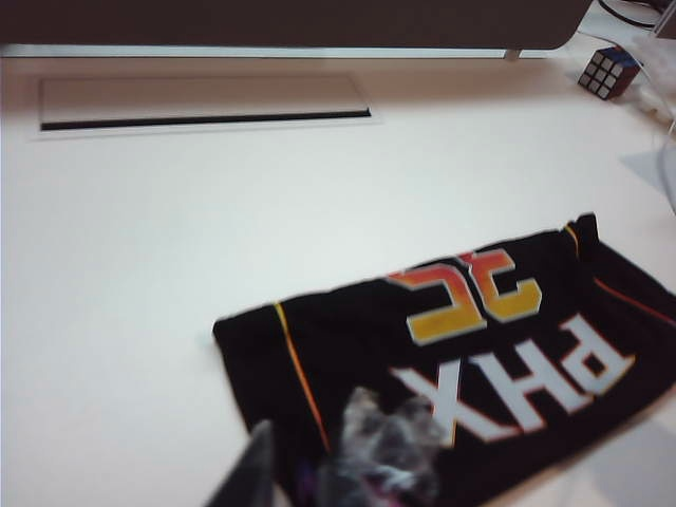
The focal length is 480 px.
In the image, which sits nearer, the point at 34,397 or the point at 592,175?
the point at 34,397

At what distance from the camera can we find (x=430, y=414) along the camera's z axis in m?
0.365

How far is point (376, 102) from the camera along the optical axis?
643 millimetres

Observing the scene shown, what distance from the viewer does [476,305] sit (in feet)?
1.414

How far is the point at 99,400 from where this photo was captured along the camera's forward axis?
332 millimetres

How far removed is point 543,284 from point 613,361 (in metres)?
0.090

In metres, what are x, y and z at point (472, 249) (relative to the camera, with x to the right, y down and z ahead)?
(0.132, -0.005, 0.502)

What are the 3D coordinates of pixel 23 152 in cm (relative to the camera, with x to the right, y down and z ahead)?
(-31.0, -9.8, 46.2)

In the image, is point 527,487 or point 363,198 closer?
point 527,487

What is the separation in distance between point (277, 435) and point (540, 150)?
516 millimetres

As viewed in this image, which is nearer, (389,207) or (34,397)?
(34,397)

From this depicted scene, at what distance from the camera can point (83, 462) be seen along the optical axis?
306 millimetres

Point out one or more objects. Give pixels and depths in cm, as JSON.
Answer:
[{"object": "jersey", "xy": [465, 350], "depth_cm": 40.9}]

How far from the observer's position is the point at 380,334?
0.392 meters

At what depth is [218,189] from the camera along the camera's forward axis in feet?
1.583

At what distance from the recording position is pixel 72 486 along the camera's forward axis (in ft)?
0.971

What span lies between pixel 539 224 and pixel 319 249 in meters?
0.264

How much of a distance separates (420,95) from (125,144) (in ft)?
1.292
